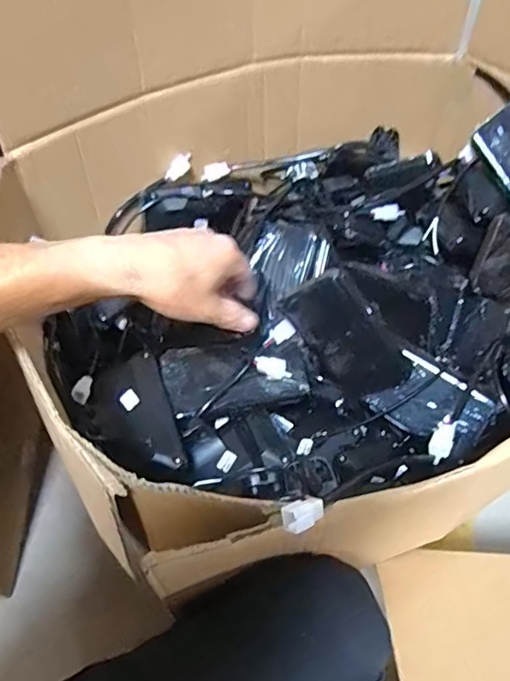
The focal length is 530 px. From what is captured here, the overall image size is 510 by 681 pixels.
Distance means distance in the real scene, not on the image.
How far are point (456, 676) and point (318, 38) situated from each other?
2.418 ft

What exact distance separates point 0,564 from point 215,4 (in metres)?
0.77

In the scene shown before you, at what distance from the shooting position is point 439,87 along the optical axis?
2.550 ft

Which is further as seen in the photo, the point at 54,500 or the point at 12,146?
the point at 54,500

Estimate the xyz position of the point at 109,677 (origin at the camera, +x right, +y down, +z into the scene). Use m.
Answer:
(-0.118, 0.274, 0.388)

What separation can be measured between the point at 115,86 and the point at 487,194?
45.5cm

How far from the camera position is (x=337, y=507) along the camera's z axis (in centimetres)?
36.5

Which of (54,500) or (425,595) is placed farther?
(54,500)

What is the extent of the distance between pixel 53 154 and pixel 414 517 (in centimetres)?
56.5

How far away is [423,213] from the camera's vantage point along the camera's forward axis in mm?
705

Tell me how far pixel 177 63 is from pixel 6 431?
1.739 feet

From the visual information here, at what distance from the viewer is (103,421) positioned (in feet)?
1.86

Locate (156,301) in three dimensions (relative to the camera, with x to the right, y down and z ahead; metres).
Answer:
(-0.073, -0.023, 0.417)

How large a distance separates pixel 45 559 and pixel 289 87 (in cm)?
82.3

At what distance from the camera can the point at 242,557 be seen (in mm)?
370

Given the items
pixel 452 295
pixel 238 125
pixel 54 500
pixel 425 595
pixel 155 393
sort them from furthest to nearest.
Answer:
pixel 54 500, pixel 238 125, pixel 452 295, pixel 155 393, pixel 425 595

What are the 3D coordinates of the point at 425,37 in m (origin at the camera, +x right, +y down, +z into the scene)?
(0.215, -0.362, 0.747)

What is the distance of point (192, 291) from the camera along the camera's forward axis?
1.406 feet

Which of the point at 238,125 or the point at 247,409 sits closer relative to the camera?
the point at 247,409

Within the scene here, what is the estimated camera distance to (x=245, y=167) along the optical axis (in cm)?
79.2

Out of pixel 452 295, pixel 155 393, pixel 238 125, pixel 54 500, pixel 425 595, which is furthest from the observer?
pixel 54 500

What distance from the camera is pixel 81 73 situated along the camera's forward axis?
0.67 meters

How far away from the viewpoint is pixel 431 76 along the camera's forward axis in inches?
30.41
